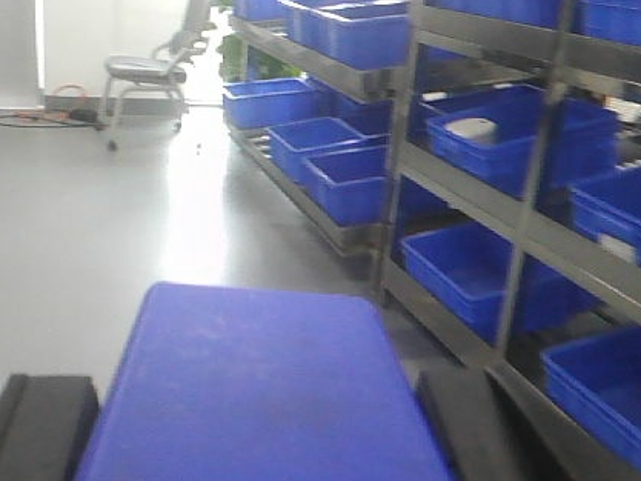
pixel column 13, row 412-to-pixel column 151, row 248 depth gap - 9.0 feet
camera depth of pixel column 278, row 363 - 0.3 feet
true distance pixel column 278, row 363 to pixel column 446, row 20 - 7.0 feet
measured distance pixel column 151, row 248 to pixel column 13, row 412 - 9.2 feet
depth at pixel column 283, row 308 - 0.4 feet
pixel column 405, row 89 distance to camera - 7.6 feet
pixel column 411, row 312 camera depth - 7.7 feet
